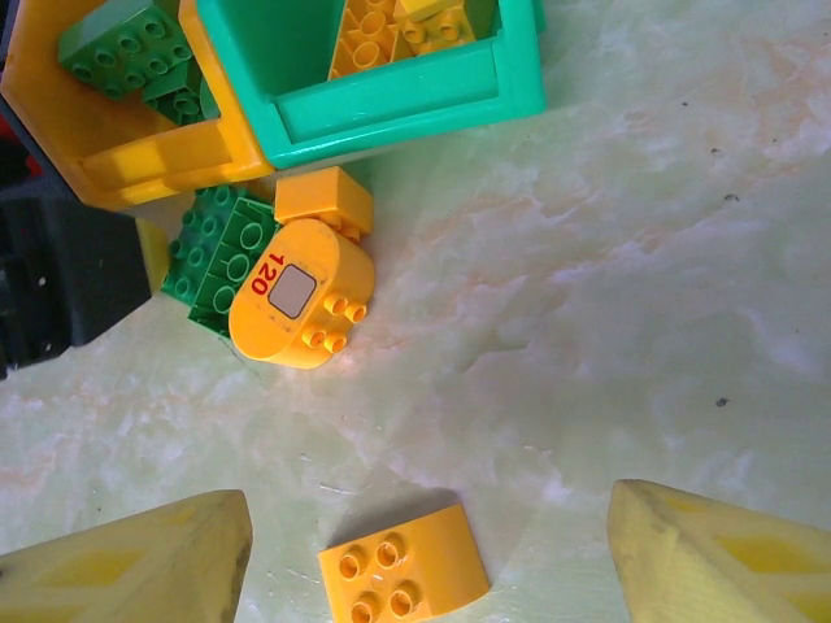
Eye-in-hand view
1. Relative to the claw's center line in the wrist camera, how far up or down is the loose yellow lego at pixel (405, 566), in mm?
Around 82 mm down, I think.
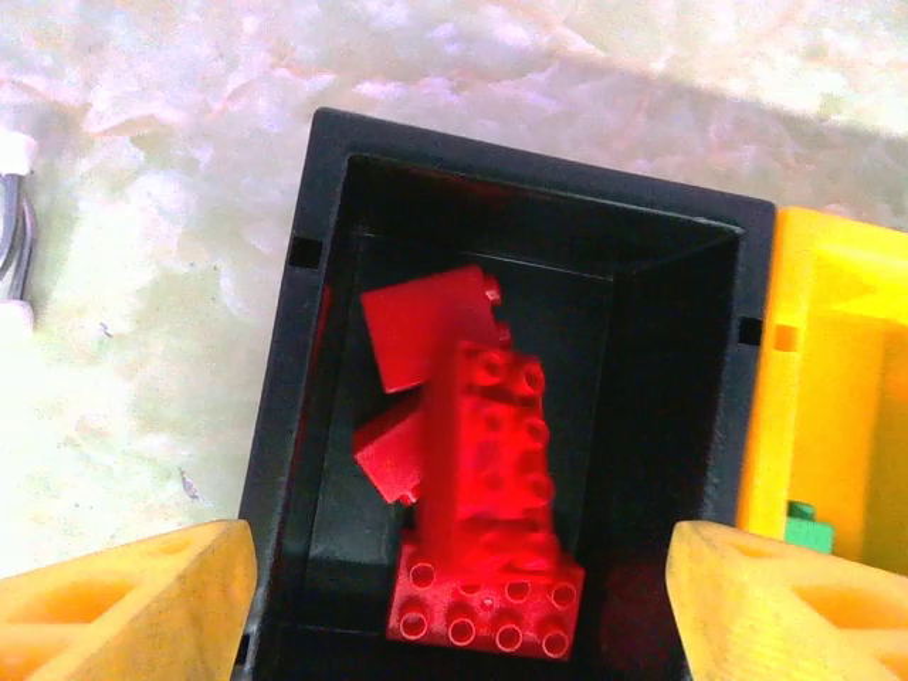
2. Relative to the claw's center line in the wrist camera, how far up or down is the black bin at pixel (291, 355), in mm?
Around 7 mm up, I think.
